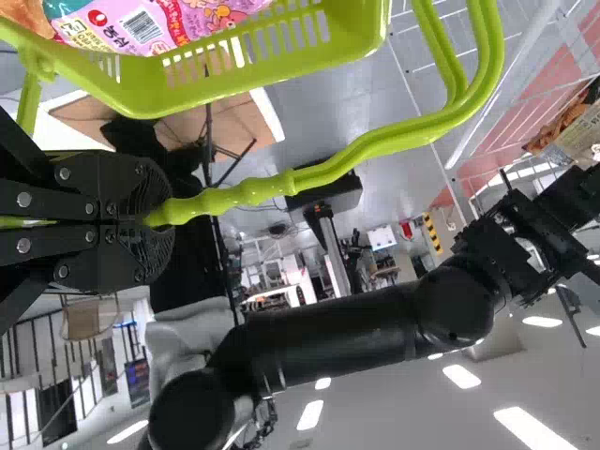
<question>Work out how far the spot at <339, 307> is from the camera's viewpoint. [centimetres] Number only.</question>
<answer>36.7</answer>
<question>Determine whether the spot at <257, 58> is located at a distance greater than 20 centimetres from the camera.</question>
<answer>yep</answer>
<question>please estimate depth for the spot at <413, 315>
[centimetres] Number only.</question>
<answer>34.9</answer>
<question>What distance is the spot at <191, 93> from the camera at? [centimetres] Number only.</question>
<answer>37.1</answer>
